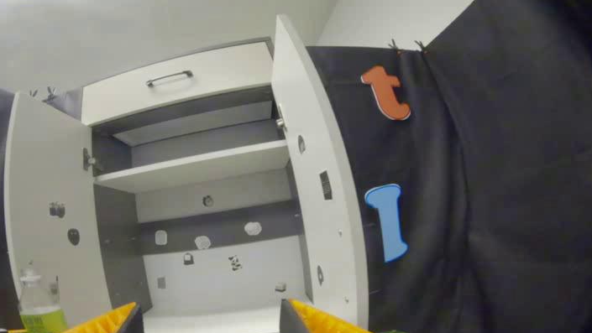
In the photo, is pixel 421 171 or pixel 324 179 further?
pixel 421 171

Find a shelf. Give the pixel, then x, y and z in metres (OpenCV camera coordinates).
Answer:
(195, 169), at (-0.239, 0.005, 0.612)

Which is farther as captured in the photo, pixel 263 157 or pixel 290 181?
pixel 290 181

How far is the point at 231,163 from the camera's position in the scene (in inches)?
25.15

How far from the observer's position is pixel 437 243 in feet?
3.299

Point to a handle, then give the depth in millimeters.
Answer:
(170,78), 598 millimeters

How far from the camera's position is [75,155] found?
435 mm

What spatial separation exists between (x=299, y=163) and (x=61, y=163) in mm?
472

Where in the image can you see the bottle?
(40, 306)

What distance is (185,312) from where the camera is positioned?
664 millimetres

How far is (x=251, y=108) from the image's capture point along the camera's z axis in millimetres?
746

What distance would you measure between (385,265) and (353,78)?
856 mm

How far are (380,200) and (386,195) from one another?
0.035m

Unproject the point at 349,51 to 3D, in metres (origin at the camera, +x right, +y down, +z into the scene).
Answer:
(0.290, -0.601, 1.154)

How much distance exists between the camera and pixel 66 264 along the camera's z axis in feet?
1.059

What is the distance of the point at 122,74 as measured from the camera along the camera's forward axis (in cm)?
58.5

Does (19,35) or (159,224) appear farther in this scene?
(19,35)

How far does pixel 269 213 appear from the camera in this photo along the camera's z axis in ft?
2.632

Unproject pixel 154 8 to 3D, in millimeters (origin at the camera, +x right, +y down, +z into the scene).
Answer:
(-908, -1400, 1501)

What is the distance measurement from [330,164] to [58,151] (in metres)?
0.500
